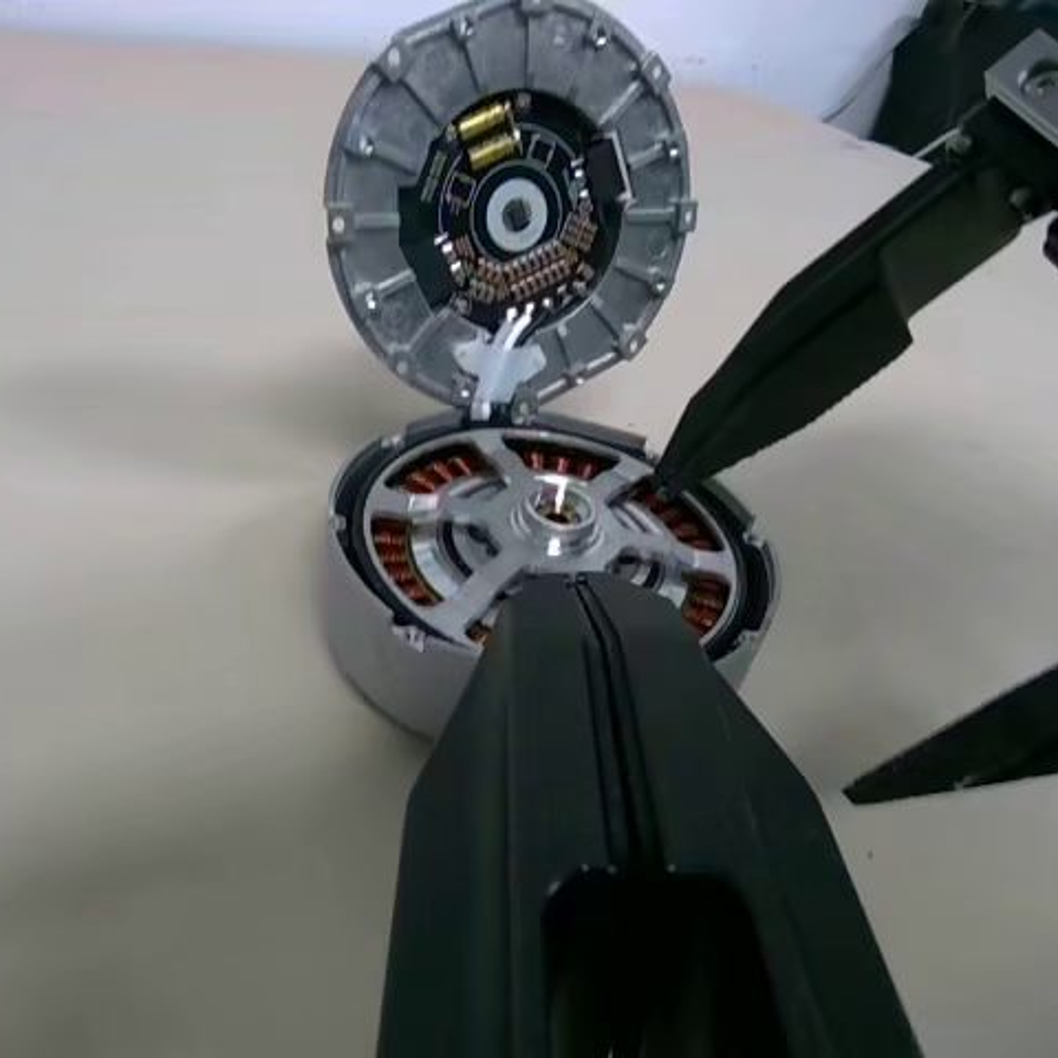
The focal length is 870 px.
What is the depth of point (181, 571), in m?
0.189
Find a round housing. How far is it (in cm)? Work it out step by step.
Pixel: (452, 508)
Opposite edges: (327, 594), (752, 520)
Span in pixels = sqrt((752 - 327)^2 + (594 - 520)^2) = 431 px
Actual span ≈ 9.2 cm
Distance = focal length * actual span / span in pixels = 870 * 9.2 / 431 = 18.6 cm
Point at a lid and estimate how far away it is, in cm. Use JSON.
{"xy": [508, 188], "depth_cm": 19.7}
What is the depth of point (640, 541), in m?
0.182
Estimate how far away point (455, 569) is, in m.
0.171
